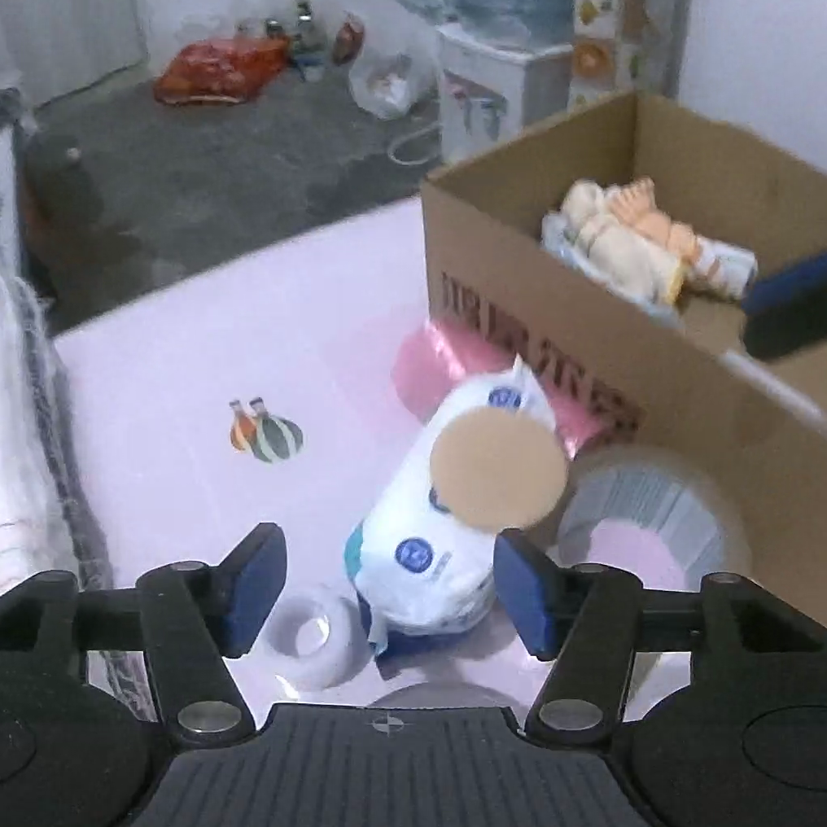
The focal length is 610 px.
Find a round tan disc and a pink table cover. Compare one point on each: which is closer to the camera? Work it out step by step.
Round tan disc: at (500, 467), depth ≈ 22.5 cm
Pink table cover: at (227, 365), depth ≈ 38.2 cm
Comparison: 22.5 < 38.2
Answer: round tan disc
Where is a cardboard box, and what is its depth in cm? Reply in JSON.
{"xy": [699, 431], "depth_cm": 24.4}
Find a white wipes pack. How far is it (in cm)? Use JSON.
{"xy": [455, 512], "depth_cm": 21.7}
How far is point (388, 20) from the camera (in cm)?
166.7
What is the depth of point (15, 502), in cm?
25.8
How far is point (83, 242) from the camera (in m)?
1.321
